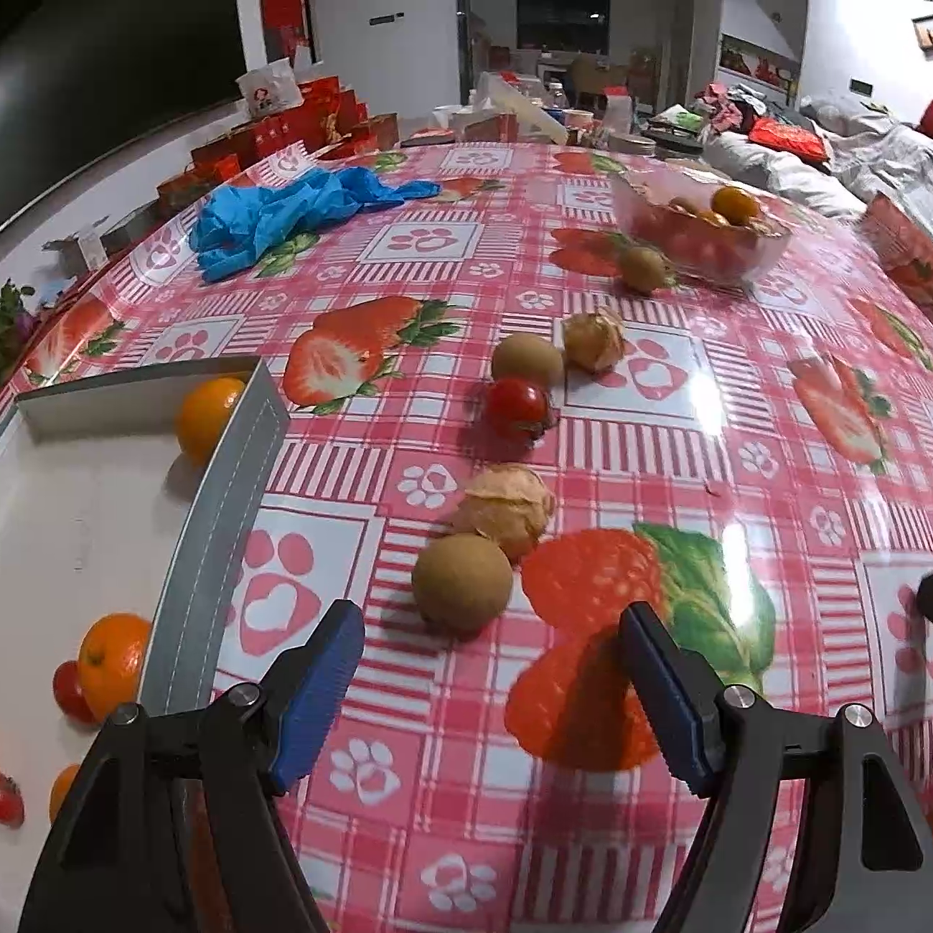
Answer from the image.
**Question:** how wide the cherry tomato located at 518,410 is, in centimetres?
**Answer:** 2.3 centimetres

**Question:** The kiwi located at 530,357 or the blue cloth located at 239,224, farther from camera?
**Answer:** the blue cloth

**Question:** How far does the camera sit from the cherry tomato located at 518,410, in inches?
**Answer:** 5.8 inches

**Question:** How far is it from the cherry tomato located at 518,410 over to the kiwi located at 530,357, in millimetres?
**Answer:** 26 millimetres

